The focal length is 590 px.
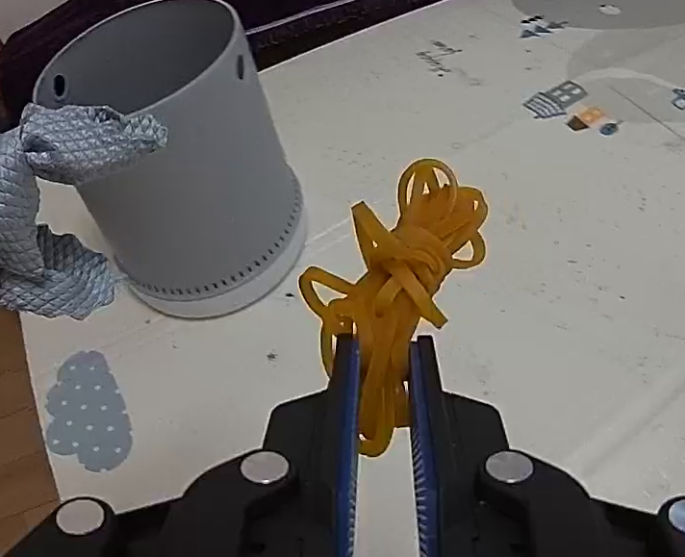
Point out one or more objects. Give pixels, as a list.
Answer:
- tangled yellow rubber bands [397, 262]

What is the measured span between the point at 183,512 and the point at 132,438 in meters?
0.569

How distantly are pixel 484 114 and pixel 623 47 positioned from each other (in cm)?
30.0

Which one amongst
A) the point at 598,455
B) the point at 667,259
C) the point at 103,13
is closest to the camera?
the point at 598,455

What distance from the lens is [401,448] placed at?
548 mm

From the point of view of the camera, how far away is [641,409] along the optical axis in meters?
0.516

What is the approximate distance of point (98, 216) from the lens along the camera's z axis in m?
0.572

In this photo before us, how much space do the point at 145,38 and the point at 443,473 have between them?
25.34 inches

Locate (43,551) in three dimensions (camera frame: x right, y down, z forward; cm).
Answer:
(-4.1, 3.9, 6.8)

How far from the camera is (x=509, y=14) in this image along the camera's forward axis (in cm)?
94.0

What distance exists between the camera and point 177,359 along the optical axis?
64.3 cm

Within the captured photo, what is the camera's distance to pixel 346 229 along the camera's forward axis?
712 millimetres

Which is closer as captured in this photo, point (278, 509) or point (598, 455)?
point (278, 509)

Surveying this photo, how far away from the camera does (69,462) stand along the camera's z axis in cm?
57.7

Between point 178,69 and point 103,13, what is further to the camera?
point 103,13

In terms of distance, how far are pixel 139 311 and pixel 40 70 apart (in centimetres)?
52.2

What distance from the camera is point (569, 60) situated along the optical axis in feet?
2.728

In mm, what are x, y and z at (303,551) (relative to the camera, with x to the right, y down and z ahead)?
(-6, 38, 76)
